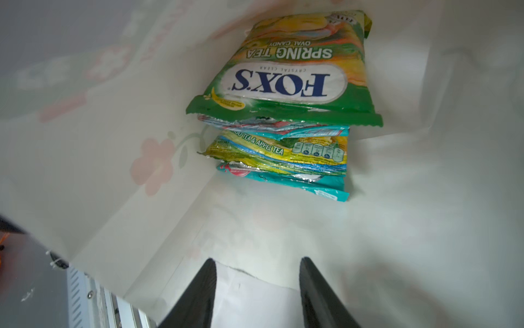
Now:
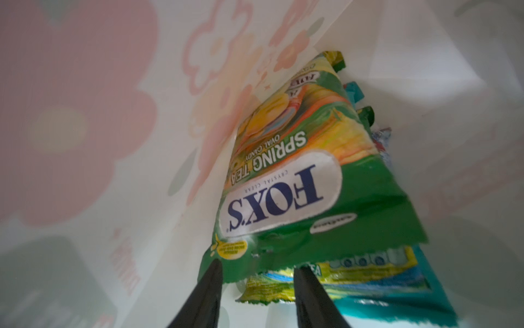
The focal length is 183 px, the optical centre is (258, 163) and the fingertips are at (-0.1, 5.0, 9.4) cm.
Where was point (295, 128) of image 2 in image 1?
[326, 45]
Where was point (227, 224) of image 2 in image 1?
[230, 84]
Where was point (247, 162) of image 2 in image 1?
[271, 47]
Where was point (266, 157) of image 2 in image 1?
[291, 52]
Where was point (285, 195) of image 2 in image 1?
[295, 85]
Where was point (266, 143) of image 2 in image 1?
[296, 42]
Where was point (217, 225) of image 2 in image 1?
[217, 81]
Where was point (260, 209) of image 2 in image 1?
[268, 85]
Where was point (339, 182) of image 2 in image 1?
[341, 91]
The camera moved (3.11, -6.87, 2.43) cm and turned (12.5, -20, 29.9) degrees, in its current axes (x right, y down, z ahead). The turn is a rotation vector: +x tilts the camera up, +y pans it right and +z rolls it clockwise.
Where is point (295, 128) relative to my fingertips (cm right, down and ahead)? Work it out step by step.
Same point in image 1: (326, 45)
Lens distortion: small
With the camera's turn undone = (326, 45) rotated by (-12.5, 20, -29.9) degrees = (329, 49)
Shift in y = 49 - 128 = -79 px
Pixels from centre = 49 - 163 = -114 px
Depth = (focal length × move down - pixels from centre × move ahead) / shift = (183 × (-6.87) - (-114) × 2.43) / (-79) = (-1257.21 - (-277.02)) / (-79) = -980.19 / (-79) = 12.4 cm
Right of the camera ≈ 2.6 cm
Down from the camera ≈ -2.2 cm
Offset = (right, down, depth) - fingertips = (2.6, -2.2, 12.4) - (-0.1, 5.0, 9.4) = (2.7, -7.2, 3.0) cm
If I closed now, would that point be between the fingertips? no
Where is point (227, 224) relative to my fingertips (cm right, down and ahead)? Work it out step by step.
Same point in image 1: (230, 84)
Lens distortion: small, but non-square pixels can throw off triangulation
Depth by eye ≈ 12.7 cm
Right of the camera ≈ -2.1 cm
Down from the camera ≈ 4.0 cm
Offset = (right, down, depth) - fingertips = (-2.1, 4.0, 12.7) - (-0.1, 5.0, 9.4) = (-2.0, -1.0, 3.3) cm
If I closed now, would that point be between the fingertips? no
